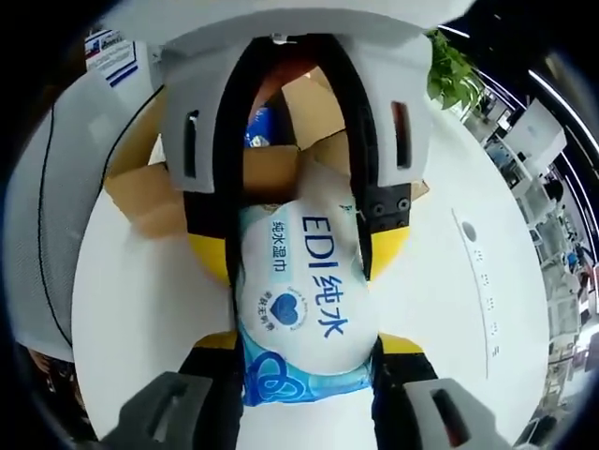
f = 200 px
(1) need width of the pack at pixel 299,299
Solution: 7.0 cm
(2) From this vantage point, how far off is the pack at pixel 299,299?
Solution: 9.5 cm
